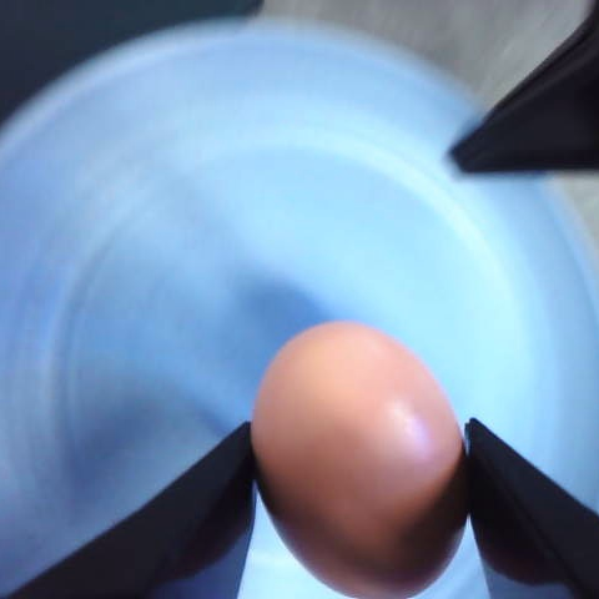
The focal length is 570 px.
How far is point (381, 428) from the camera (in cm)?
9.7
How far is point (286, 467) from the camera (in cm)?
9.8
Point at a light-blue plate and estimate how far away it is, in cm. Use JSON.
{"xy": [222, 187], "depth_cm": 19.1}
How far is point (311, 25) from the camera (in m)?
0.307
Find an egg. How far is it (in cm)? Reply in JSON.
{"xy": [358, 448], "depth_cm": 9.5}
